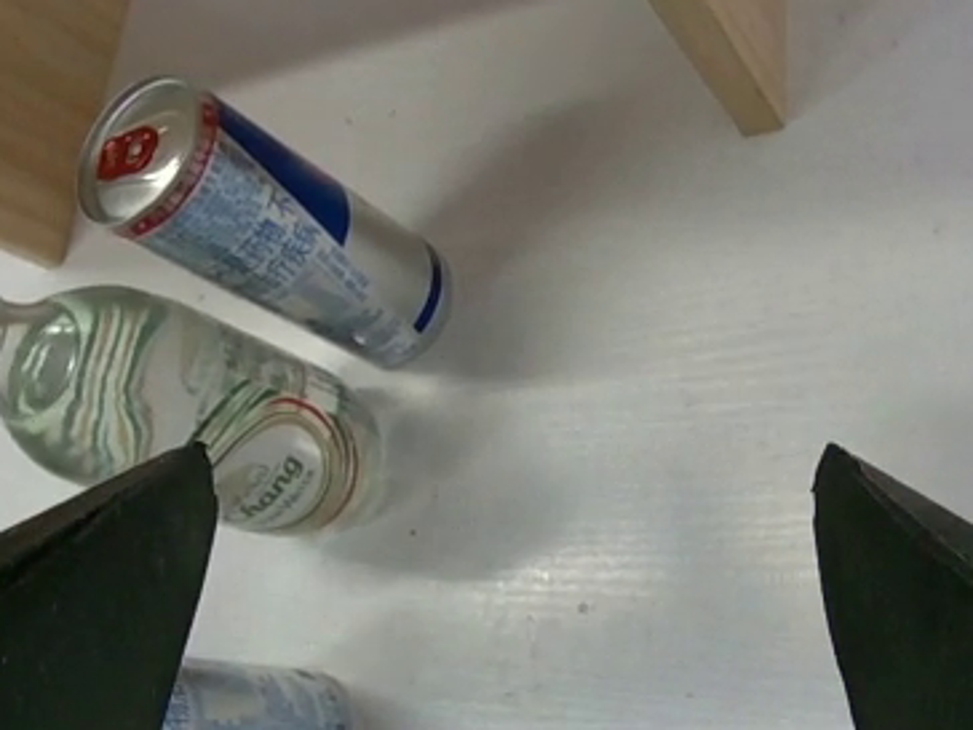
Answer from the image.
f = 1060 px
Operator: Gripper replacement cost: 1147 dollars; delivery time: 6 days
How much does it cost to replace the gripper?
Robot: 1147 dollars
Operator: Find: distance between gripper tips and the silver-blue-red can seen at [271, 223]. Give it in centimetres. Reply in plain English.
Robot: The Euclidean distance from the gripper fingertips to the silver-blue-red can seen at [271, 223] is 20.4 cm.
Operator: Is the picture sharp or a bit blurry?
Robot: A bit blurry
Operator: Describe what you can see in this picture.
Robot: Drink cans and a clear bottle stand on a white surface near some pieces of light wood, with two dark gripper fingers reaching in from the sides.
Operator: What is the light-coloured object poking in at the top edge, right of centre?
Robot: A piece of wood
